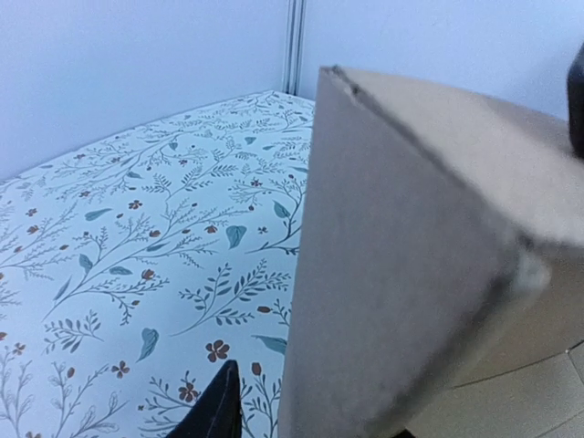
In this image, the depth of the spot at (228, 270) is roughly 0.252m.
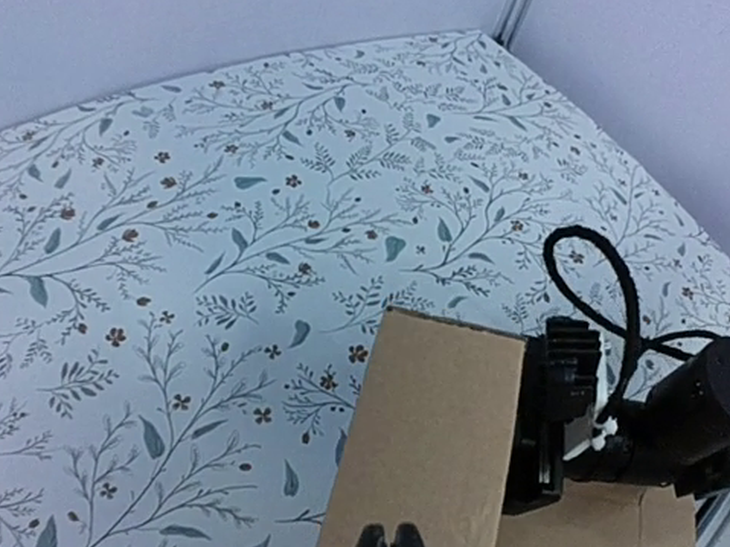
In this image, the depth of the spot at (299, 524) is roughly 0.329m.
